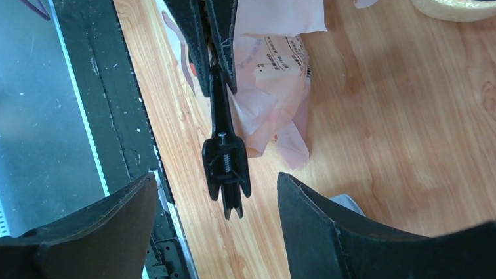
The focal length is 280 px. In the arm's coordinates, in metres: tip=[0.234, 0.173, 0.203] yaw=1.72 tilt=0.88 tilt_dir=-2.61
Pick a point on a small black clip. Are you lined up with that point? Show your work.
Small black clip: pixel (224, 150)
Where the gripper would land, going straight down: (210, 179)
Error right in the image ≈ 0.007 m
Error up in the image ≈ 0.016 m
Image right, in the arm's axes = (cos(yaw), sin(yaw)) = (cos(1.72), sin(1.72)) = (-0.149, 0.989)
Image up, in the arm's axes = (-sin(yaw), cos(yaw)) = (-0.989, -0.149)
Move = error right × image right + error up × image up = 0.007 × (-0.149, 0.989) + 0.016 × (-0.989, -0.149) = (-0.017, 0.005) m
Target = tip + move = (0.234, 0.173) + (-0.017, 0.005) = (0.217, 0.178) m
Distance to move = √((-0.017)² + 0.005²) = 0.018 m
Lined up (within 0.02 m)? 0.018 < 0.02, so yes
